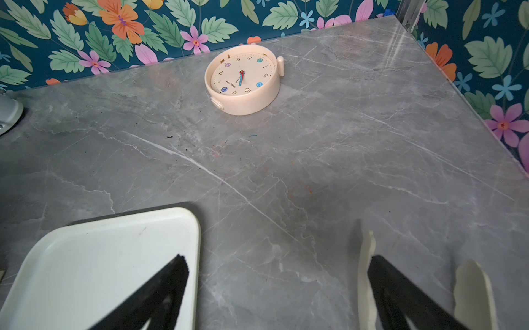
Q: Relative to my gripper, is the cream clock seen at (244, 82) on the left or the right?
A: Left, that's it.
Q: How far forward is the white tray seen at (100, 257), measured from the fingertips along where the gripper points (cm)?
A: Roughly 9.2 cm ahead of the tips.
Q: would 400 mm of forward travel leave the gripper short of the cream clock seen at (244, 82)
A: No
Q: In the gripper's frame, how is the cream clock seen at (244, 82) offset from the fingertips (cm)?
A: Move 4.8 cm to the left, 5.7 cm up and 26.1 cm forward.
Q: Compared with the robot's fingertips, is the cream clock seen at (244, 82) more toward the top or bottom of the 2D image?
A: The cream clock seen at (244, 82) is closer to the top edge than the robot's fingertips.
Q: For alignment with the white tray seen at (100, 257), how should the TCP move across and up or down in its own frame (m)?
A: Aligning the claw with the white tray seen at (100, 257) in the gripper's own frame takes 0.214 m to the left and 0.114 m down.
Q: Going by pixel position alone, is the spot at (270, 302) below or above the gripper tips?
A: The spot at (270, 302) appears below the gripper tips in the picture.
